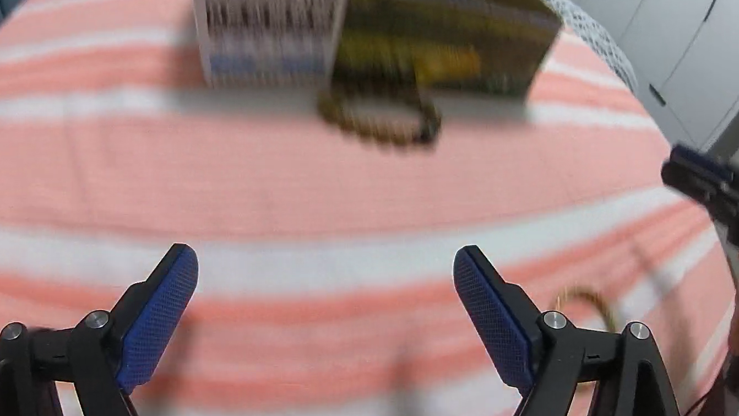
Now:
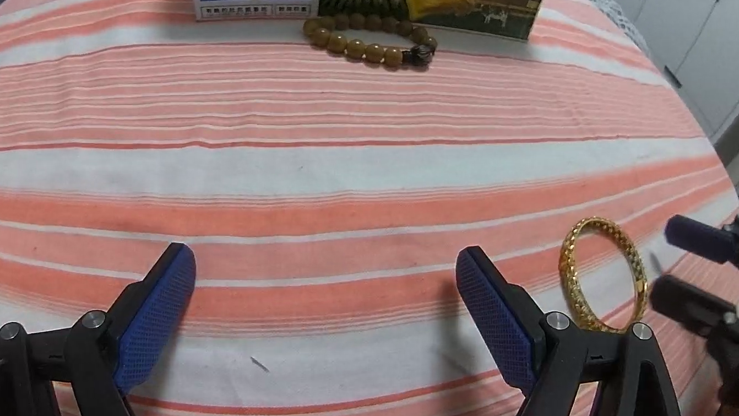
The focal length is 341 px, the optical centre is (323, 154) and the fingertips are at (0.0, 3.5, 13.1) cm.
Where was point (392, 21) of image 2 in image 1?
[401, 92]
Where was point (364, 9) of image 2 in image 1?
[374, 79]
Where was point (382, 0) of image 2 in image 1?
[393, 74]
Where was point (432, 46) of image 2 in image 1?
[438, 119]
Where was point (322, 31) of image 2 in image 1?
[336, 110]
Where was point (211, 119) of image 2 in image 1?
[233, 208]
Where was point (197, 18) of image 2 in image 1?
[206, 83]
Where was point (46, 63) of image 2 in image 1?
[52, 122]
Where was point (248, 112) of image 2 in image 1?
[268, 200]
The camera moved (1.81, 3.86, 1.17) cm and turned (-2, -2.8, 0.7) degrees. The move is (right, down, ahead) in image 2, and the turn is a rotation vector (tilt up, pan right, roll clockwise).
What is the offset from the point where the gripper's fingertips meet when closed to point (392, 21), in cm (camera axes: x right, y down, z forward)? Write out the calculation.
In image 1: (401, 92)
Lens distortion: too large to triangulate
Depth by eye ≈ 22.1 cm
Right of the camera ≈ 4.9 cm
Down from the camera ≈ -9.3 cm
From the fingertips = (right, down, depth) - fingertips = (4.9, -9.3, 22.1) - (0.0, 3.5, 13.1) = (4.9, -12.8, 9.0) cm
Would the fingertips close on that exact spot? no
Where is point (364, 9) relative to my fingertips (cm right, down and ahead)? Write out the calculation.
In image 1: (374, 79)
Lens distortion: too large to triangulate
Depth by eye ≈ 22.2 cm
Right of the camera ≈ 2.9 cm
Down from the camera ≈ -10.1 cm
From the fingertips = (right, down, depth) - fingertips = (2.9, -10.1, 22.2) - (0.0, 3.5, 13.1) = (2.9, -13.6, 9.1) cm
Would the fingertips close on that exact spot? no
